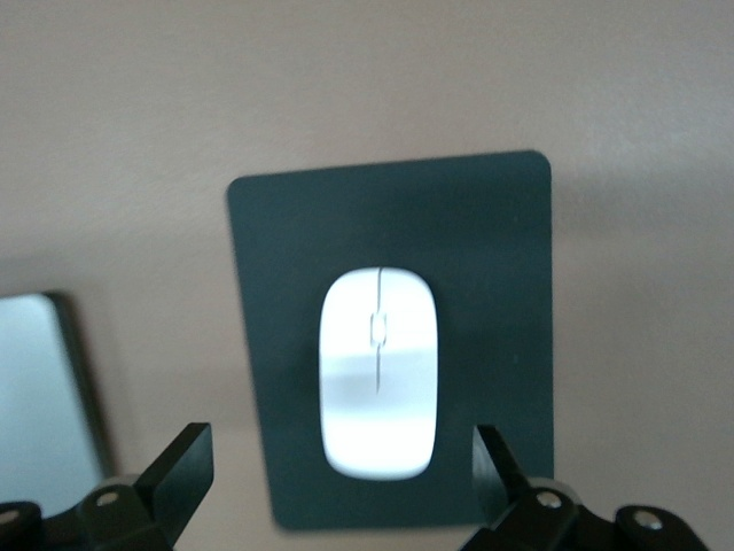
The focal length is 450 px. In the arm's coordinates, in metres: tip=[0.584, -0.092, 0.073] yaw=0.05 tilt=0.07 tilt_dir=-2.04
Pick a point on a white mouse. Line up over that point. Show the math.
White mouse: at (377, 370)
Spot straight below the gripper: (352, 394)
Gap right in the image ≈ 0.013 m
Gap up in the image ≈ 0.012 m
Image right, in the arm's axes = (cos(yaw), sin(yaw)) = (cos(0.05), sin(0.05)) = (0.999, 0.050)
Image up, in the arm's axes = (-sin(yaw), cos(yaw)) = (-0.050, 0.999)
Move = gap right × image right + gap up × image up = 0.013 × (0.999, 0.050) + 0.012 × (-0.050, 0.999) = (0.012, 0.013) m
Goal = tip + move = (0.584, -0.092) + (0.012, 0.013) = (0.596, -0.079) m
Length of the move = √(0.012² + 0.013²) = 0.018 m
Lined up to begin with (within 0.02 m)? 0.018 < 0.02, so yes
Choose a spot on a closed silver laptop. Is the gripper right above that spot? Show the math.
Closed silver laptop: at (40, 390)
Spot straight below the gripper: (352, 394)
Gap right in the image ≈ -0.170 m
Gap up in the image ≈ -0.004 m
Image right, in the arm's axes = (cos(yaw), sin(yaw)) = (cos(0.05), sin(0.05)) = (0.999, 0.050)
Image up, in the arm's axes = (-sin(yaw), cos(yaw)) = (-0.050, 0.999)
Move = gap right × image right + gap up × image up = -0.170 × (0.999, 0.050) + (-0.004) × (-0.050, 0.999) = (-0.170, -0.012) m
Goal = tip + move = (0.584, -0.092) + (-0.170, -0.012) = (0.414, -0.104) m
Length of the move = √((-0.170)² + (-0.012)²) = 0.170 m
Lined up (within 0.02 m)? 0.170 ≥ 0.02, so no
